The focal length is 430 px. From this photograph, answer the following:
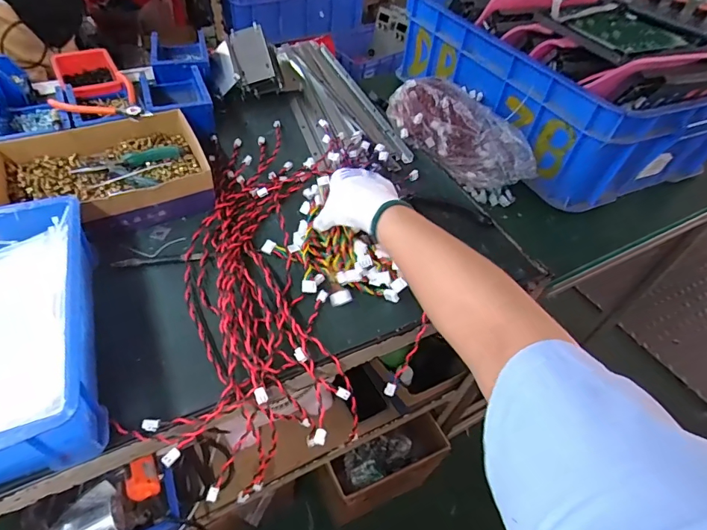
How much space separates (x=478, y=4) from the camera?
893 millimetres

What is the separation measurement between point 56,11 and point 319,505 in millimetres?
1455

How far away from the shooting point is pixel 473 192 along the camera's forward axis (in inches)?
31.04

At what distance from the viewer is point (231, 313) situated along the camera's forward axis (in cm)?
46.9

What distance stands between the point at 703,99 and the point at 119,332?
36.22 inches

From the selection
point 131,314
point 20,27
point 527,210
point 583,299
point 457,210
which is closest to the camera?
point 131,314

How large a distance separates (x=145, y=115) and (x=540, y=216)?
69.2cm

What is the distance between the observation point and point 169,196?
1.845 ft

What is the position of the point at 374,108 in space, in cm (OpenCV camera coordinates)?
(3.8, -29.9, 82.0)

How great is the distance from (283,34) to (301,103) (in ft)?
4.037

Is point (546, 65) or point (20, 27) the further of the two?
point (20, 27)

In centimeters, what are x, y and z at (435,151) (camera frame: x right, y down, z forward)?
(14.1, -19.7, 75.4)

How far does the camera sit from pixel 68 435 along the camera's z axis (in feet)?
1.146

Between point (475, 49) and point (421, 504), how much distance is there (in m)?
1.003

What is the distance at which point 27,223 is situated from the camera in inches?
18.62

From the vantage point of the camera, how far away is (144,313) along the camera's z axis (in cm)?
48.7

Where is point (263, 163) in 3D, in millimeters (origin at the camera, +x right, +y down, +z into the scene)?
(-148, -163, 684)

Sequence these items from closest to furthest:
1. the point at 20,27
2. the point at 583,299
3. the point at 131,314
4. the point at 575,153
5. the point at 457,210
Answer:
the point at 131,314 → the point at 457,210 → the point at 575,153 → the point at 20,27 → the point at 583,299

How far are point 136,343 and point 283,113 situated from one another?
51.3cm

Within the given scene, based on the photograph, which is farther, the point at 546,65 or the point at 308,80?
the point at 308,80

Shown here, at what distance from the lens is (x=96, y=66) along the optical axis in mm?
815

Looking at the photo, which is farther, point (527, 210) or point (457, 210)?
point (527, 210)

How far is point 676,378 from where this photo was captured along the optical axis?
1413 millimetres
